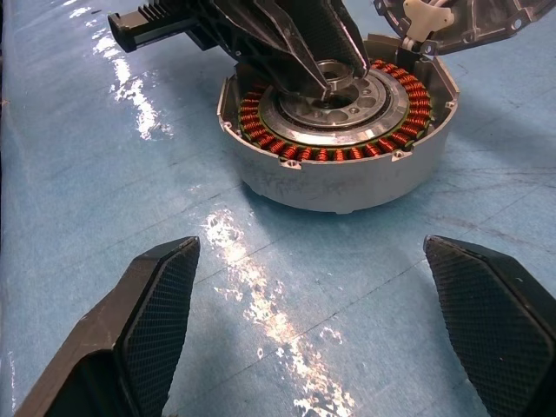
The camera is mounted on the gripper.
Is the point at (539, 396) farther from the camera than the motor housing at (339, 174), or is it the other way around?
the motor housing at (339, 174)
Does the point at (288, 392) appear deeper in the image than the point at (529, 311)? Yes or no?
yes
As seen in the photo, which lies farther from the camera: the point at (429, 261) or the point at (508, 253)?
the point at (508, 253)
